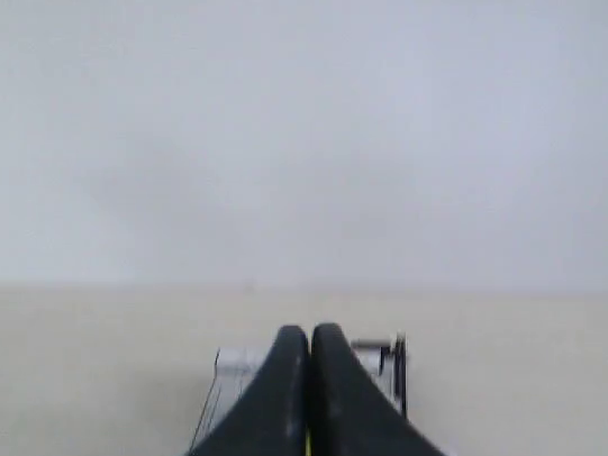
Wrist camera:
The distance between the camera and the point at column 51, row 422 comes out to 579 millimeters.
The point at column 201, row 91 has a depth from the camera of 557 millimeters.
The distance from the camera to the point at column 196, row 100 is 564 millimeters.
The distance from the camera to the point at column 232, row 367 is 551 millimeters.
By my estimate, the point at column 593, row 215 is 563 millimeters from the camera.
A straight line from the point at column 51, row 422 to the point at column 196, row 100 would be 360 millimeters long.
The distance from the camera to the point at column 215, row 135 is 583 millimeters.
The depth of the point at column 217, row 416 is 507 millimeters.
